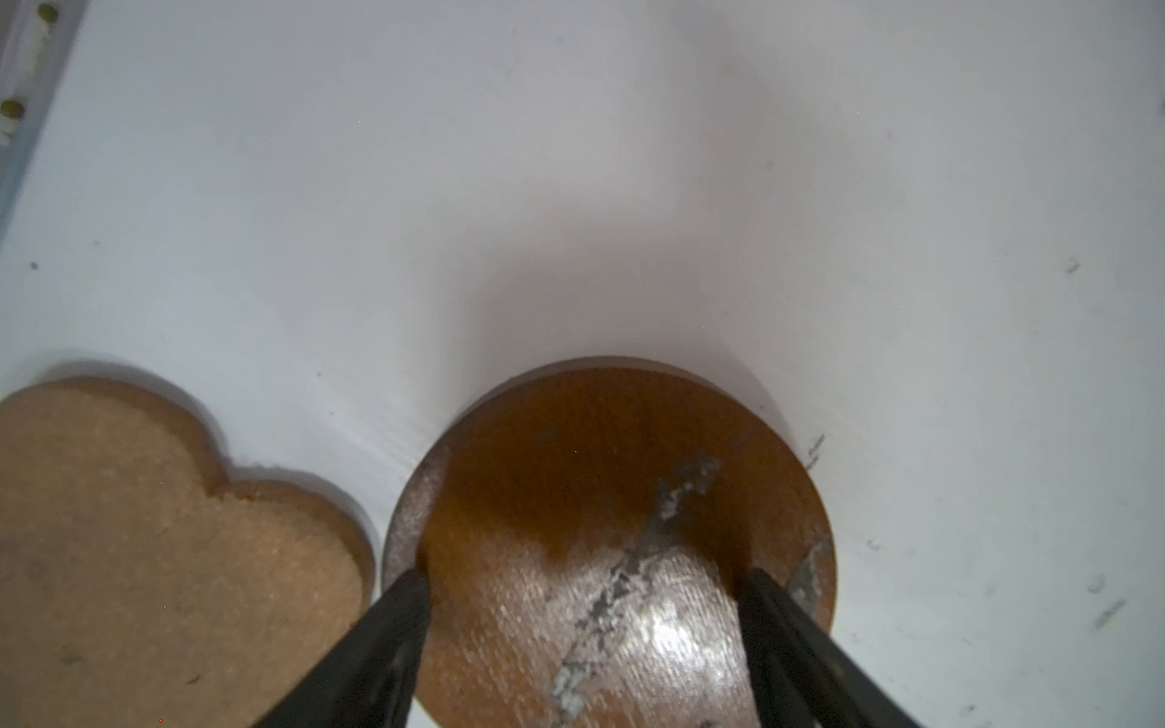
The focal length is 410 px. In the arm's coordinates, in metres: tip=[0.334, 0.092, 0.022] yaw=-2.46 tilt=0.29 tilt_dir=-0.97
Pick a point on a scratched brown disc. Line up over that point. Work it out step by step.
Scratched brown disc: at (592, 506)
Going straight down, the gripper lands at: (576, 578)
Gap right in the image ≈ 0.003 m
Gap up in the image ≈ 0.018 m
Image right, in the arm's axes = (cos(yaw), sin(yaw)) = (cos(-2.46), sin(-2.46)) = (-0.777, -0.630)
Image up, in the arm's axes = (-sin(yaw), cos(yaw)) = (0.630, -0.777)
Move = gap right × image right + gap up × image up = 0.003 × (-0.777, -0.630) + 0.018 × (0.630, -0.777) = (0.009, -0.016) m
New position = tip + move = (0.334, 0.092) + (0.009, -0.016) = (0.343, 0.076) m
Distance to move = √(0.009² + (-0.016)²) = 0.018 m
Lined up before moving (within 0.02 m)? 0.018 < 0.02, so yes
